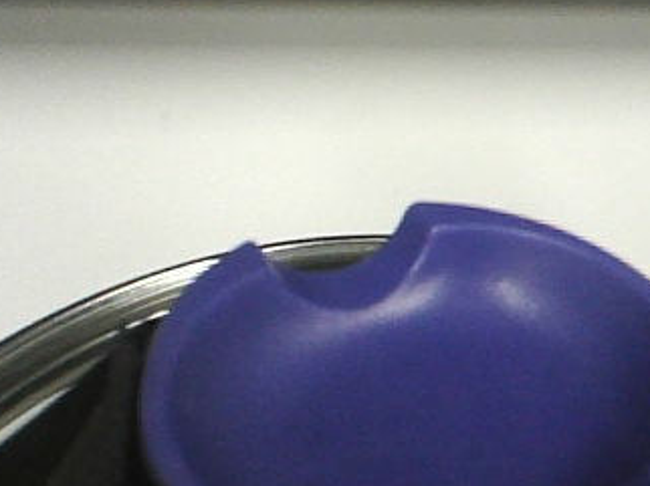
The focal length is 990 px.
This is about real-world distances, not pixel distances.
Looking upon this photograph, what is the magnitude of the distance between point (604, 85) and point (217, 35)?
0.178 meters

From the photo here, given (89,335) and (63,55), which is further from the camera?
(63,55)

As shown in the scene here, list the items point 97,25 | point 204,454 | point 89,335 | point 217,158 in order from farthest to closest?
point 217,158, point 97,25, point 89,335, point 204,454

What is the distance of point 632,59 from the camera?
0.444m

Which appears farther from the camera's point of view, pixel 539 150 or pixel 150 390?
pixel 539 150

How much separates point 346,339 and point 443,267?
0.62 inches

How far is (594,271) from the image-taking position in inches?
4.87

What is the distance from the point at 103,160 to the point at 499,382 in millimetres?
338

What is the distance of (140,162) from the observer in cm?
43.5

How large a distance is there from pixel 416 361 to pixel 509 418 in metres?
0.013

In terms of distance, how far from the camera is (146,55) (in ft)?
1.366

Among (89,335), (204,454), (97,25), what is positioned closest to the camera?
(204,454)

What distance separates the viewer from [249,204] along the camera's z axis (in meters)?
0.449

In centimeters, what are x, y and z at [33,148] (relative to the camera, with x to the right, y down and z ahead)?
(-11.9, -4.0, 42.6)

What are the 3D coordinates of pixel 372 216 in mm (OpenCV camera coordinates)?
(22, -12, 460)

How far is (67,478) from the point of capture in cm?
9.0

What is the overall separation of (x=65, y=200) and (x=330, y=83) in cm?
12.1

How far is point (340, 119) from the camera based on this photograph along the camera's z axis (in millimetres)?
439

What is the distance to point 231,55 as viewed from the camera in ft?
1.381

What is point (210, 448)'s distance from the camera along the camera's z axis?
0.359ft

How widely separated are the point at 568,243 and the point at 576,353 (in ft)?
0.050

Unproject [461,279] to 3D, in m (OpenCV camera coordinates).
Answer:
(0.017, 0.005, 0.126)
